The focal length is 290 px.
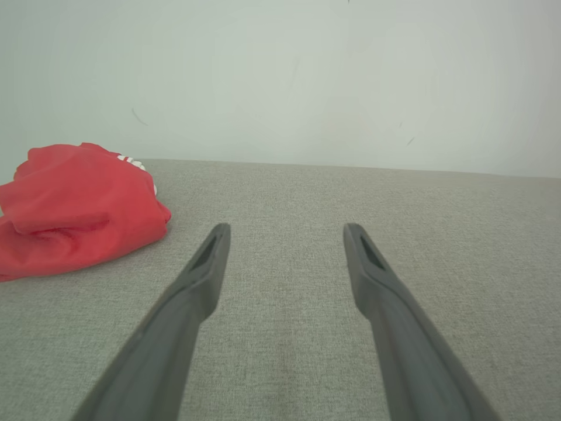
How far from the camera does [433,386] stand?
0.176 feet

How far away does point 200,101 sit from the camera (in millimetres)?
534

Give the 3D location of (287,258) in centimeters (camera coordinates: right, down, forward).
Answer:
(0.6, 4.2, 24.9)

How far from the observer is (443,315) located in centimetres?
21.4

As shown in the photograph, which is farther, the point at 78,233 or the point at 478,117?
the point at 478,117

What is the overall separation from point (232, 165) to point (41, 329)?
29.2cm

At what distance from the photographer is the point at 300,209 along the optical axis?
12.35 inches

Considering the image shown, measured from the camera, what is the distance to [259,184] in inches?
14.18

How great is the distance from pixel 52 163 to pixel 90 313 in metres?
0.137

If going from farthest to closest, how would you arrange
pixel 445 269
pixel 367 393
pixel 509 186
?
pixel 509 186
pixel 445 269
pixel 367 393

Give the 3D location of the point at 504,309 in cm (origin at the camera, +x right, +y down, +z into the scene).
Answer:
(17.6, 7.8, 22.1)

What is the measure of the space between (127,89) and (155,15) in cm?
13.8

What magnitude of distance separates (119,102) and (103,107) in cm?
3.5

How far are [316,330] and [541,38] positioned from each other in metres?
0.672

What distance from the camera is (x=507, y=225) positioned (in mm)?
314

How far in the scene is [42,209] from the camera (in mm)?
213

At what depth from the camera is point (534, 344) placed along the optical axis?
0.200 metres

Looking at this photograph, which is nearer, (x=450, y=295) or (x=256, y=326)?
(x=256, y=326)

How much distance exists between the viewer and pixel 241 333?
195 mm

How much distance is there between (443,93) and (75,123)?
0.715 meters

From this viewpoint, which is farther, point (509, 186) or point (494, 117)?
point (494, 117)

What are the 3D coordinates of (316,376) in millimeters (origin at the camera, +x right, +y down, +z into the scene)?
(22, 102, 177)

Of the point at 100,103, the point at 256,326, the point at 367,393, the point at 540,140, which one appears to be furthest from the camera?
the point at 540,140
